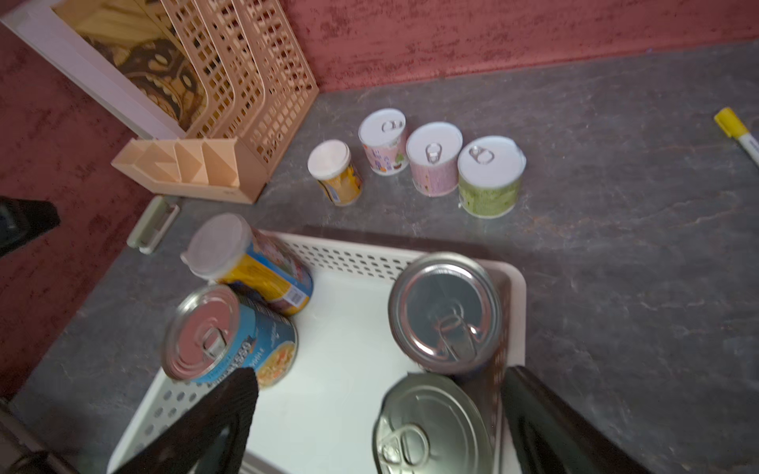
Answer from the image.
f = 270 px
Is it the yellow can near x=233, y=255 or the green can near x=491, y=160 that's closer to the camera?
[a] the green can
[b] the yellow can
-> b
Can you estimate how wide the silver-topped can near x=444, y=308 actually is?
[a] 0.7 in
[b] 1.2 in
[c] 3.3 in
[d] 2.0 in
-> c
Length of the straight line joining the basket near x=265, y=53 and the silver-topped can near x=444, y=308?
[a] 10.1 in
[b] 21.1 in
-> b
Estimate, in the real 3D scene, the distance from the green can near x=491, y=160 to the yellow can near x=233, y=255.
[a] 24.2 in
[b] 11.9 in
-> b
